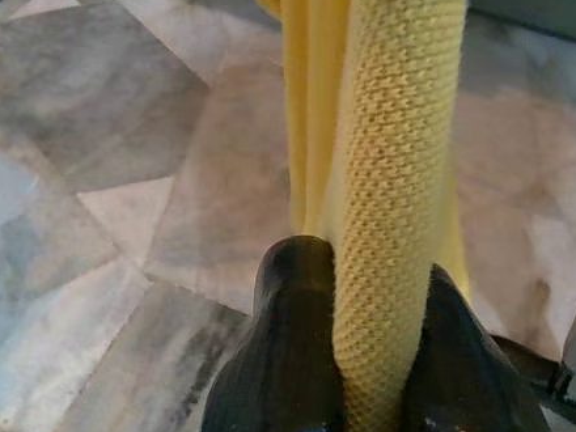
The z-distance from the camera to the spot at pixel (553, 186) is 34 inches.
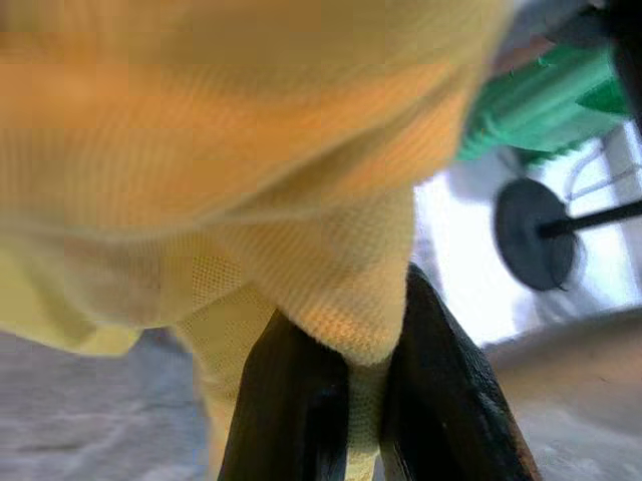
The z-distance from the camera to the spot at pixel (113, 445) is 23 inches.
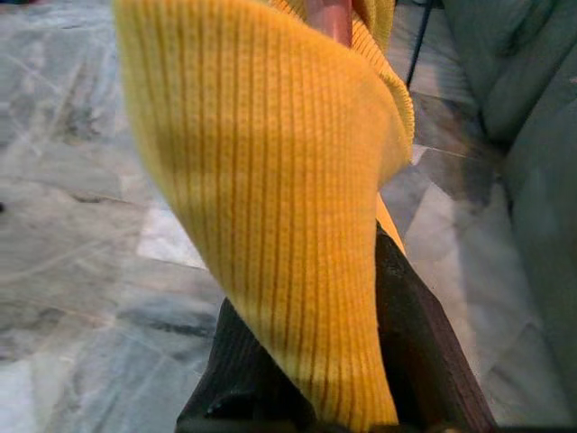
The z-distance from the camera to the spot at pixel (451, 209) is 40 inches.
